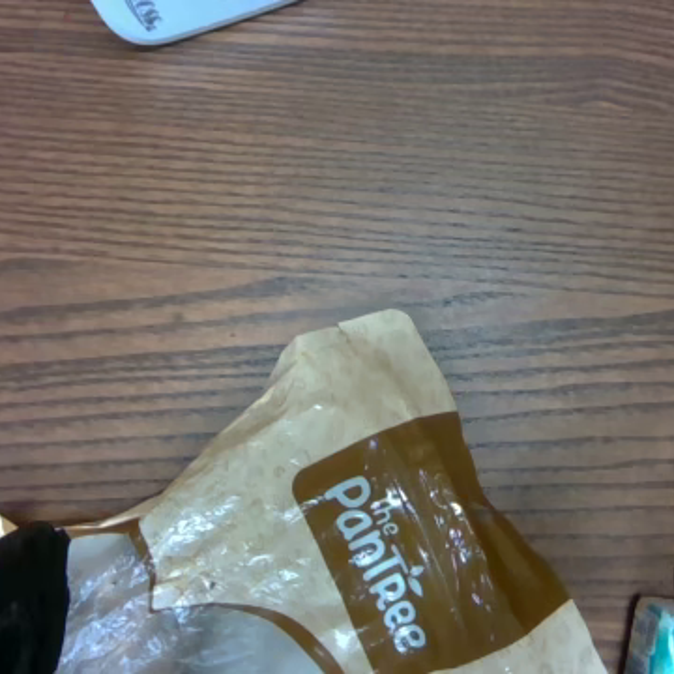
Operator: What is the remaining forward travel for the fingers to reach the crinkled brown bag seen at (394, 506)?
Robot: 7.0 centimeters.
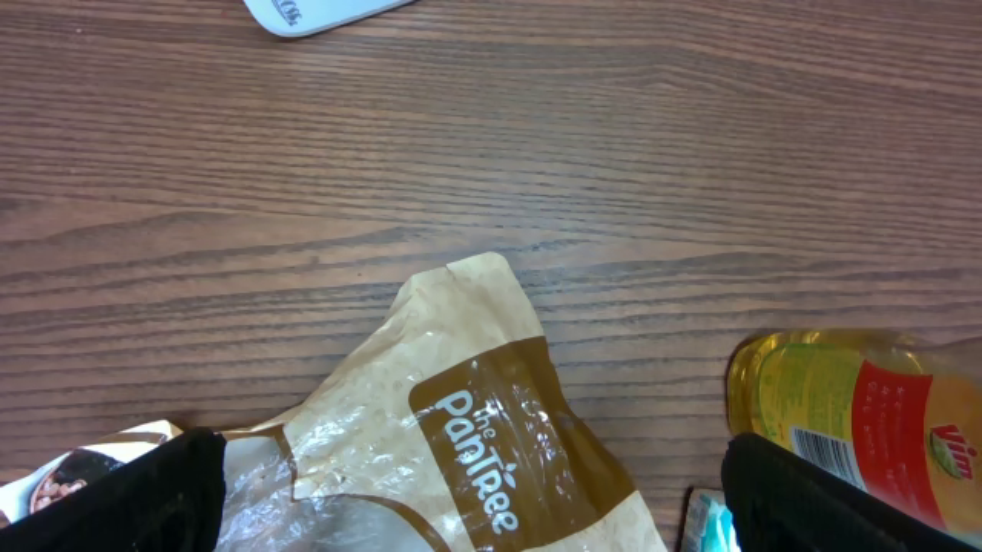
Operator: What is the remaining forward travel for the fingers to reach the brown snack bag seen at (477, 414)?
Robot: 7.0 centimeters.
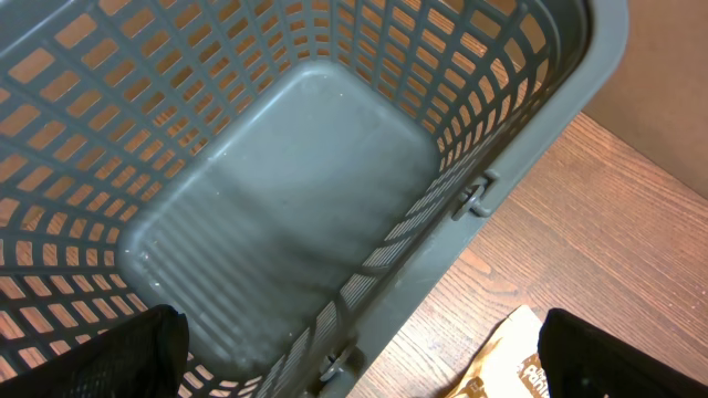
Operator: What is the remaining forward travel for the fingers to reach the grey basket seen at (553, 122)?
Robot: 8.2 centimeters.
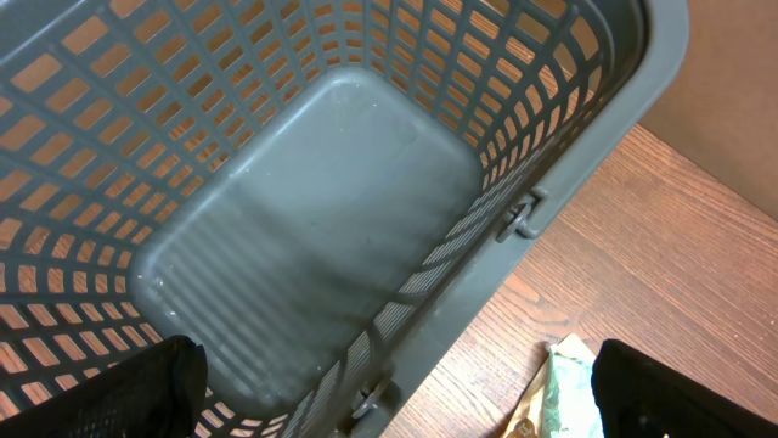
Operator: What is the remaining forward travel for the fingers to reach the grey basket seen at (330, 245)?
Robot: 30.4 centimeters.
